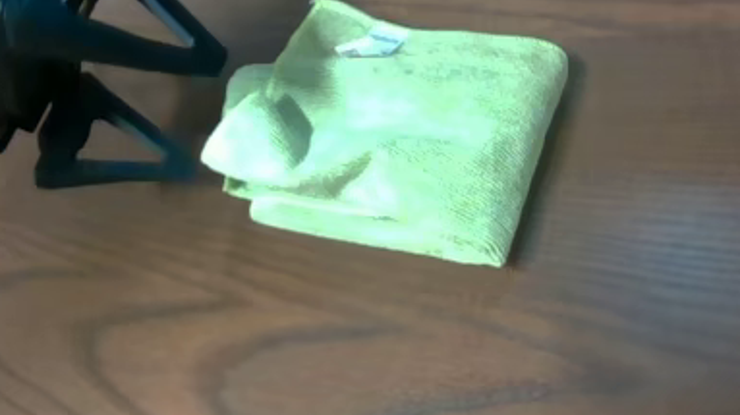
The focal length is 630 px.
(1) Can you tell how far the cloth seen at <406, 107> is from the camera?
(A) 28.6 cm
(B) 42.8 cm
Solution: A
(2) Is the width of the cloth seen at <406, 107> above 7 cm?
(A) No
(B) Yes
Solution: B
